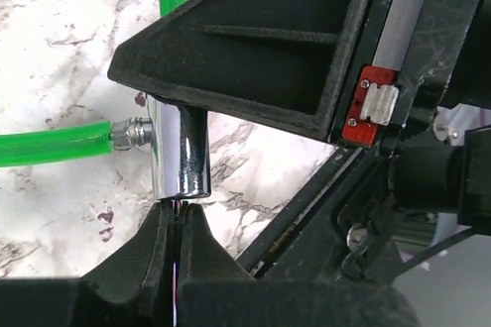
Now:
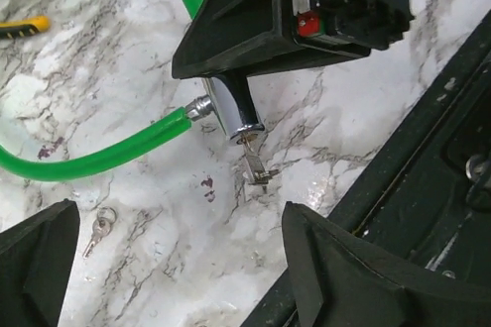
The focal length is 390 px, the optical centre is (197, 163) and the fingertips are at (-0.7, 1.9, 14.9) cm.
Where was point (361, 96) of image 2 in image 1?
[284, 144]
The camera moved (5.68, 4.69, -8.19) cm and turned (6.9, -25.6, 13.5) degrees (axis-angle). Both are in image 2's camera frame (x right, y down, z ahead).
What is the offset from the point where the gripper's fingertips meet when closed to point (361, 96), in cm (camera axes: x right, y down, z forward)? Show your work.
Same point in image 1: (284, 144)
Lens distortion: small
With the camera's turn undone = (284, 144) rotated by (-6.9, 25.6, -13.5) degrees = (498, 144)
Shift in x = 498 − 361 = 137 px
Pixels from centre = 498 − 197 = 301 px
Depth = (focal length × move right − pixels from centre × move ahead) ÷ shift = (390 × 5.68 − 301 × (-8.19)) ÷ 137 = (2215.2 − (-2465.19)) ÷ 137 = 4680.39 ÷ 137 = 34.2 cm
Right of the camera = (x − centre x) × depth ÷ focal length = (361 − 197) × 34.2 ÷ 390 = 14.4 cm
Down from the camera = (y − centre y) × depth ÷ focal length = (96 − 163) × 34.2 ÷ 390 = -5.9 cm
Offset = (right, down, depth) − fingertips = (14.4, -5.9, 34.2) − (-0.7, 1.9, 14.9) = (15.1, -7.8, 19.3) cm
If I closed now, would that point be between the fingertips? no
